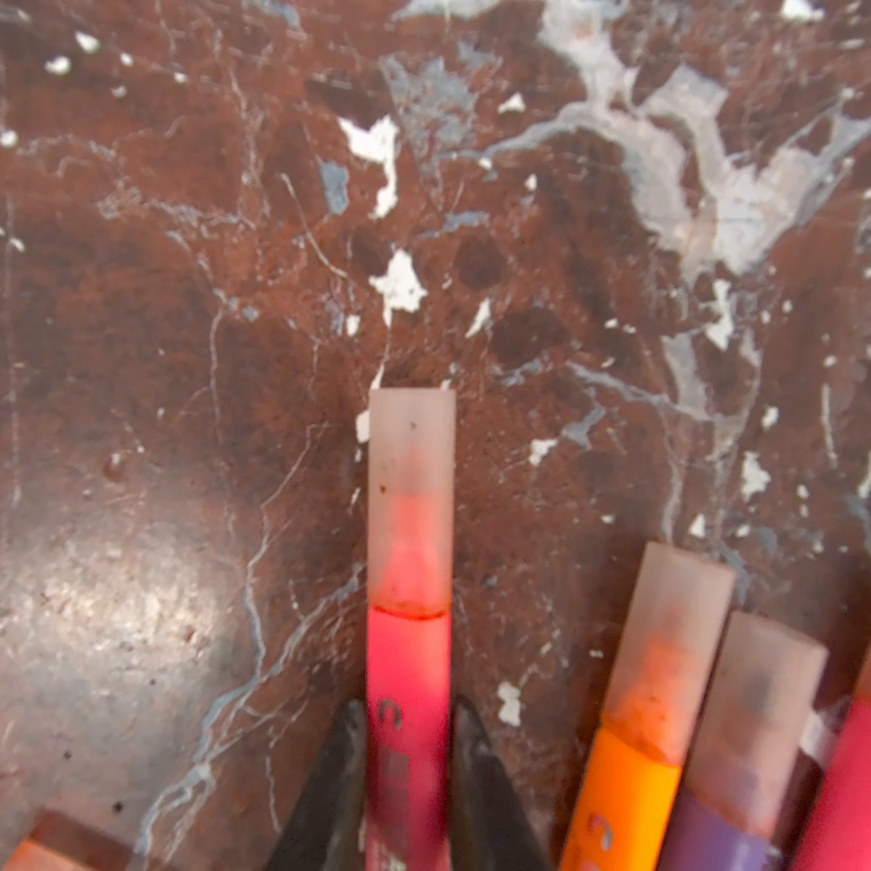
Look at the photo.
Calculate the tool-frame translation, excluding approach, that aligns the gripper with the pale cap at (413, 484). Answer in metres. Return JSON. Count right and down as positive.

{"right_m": 0.003, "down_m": -0.045}

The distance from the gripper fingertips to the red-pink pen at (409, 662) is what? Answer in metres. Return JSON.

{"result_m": 0.020}

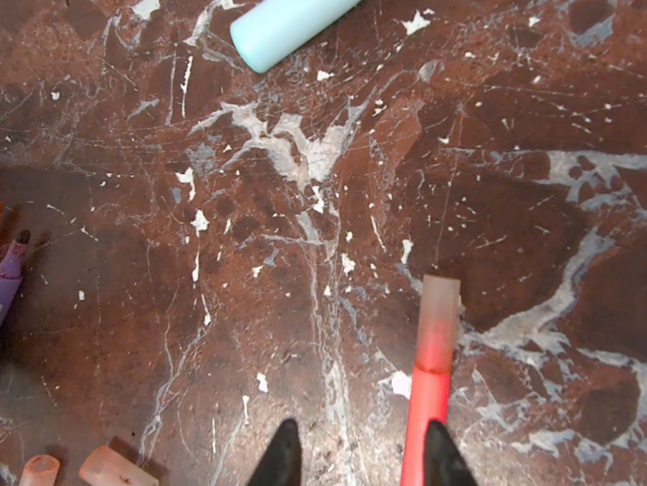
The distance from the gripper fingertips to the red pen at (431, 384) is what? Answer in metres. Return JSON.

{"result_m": 0.083}

